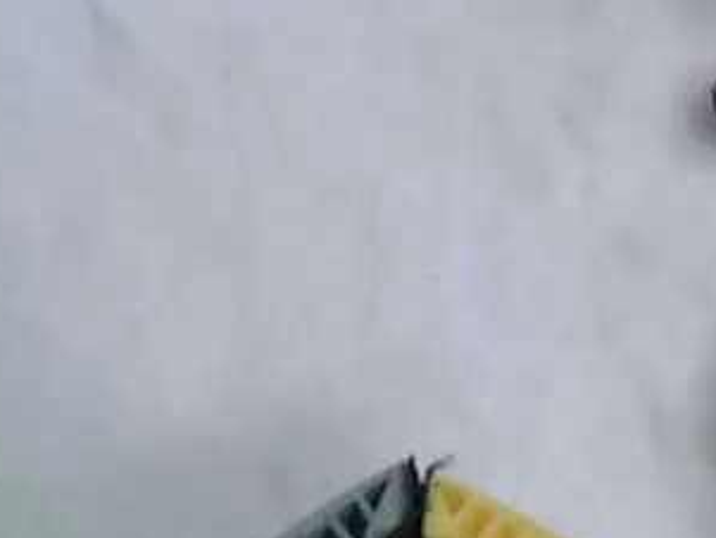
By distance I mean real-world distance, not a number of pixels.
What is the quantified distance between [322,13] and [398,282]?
0.145 feet

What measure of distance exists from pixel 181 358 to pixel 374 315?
0.029m

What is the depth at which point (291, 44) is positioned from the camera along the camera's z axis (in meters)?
0.169

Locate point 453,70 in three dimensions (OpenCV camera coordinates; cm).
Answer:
(1.5, -3.0, 16.5)

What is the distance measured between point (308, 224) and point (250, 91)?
0.075 feet

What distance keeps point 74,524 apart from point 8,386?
0.023 metres

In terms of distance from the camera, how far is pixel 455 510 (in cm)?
12.3

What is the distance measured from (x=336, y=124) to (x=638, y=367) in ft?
0.191

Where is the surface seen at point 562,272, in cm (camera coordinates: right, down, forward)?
(3.0, 0.0, 15.4)

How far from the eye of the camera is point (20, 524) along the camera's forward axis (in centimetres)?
16.0

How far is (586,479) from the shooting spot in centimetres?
14.6

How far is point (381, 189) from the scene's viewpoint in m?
0.163

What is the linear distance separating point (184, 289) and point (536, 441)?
0.056 meters

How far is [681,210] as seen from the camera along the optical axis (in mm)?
153

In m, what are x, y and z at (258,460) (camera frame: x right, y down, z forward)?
(-0.014, 0.028, 0.156)

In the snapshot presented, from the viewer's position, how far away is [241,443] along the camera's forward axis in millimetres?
157

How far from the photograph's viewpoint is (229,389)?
0.159 meters

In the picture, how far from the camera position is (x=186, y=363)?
0.525 feet
